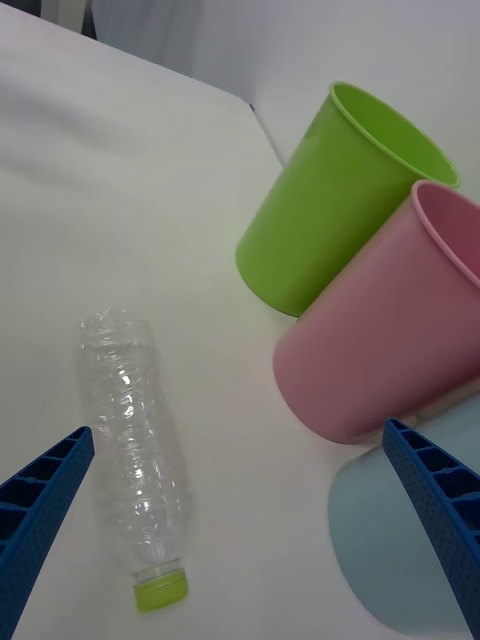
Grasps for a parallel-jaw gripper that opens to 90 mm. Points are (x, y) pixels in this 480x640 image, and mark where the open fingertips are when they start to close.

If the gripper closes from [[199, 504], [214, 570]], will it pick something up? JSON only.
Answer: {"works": false, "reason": "misses"}

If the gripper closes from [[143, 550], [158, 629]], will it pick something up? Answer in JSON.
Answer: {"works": true}

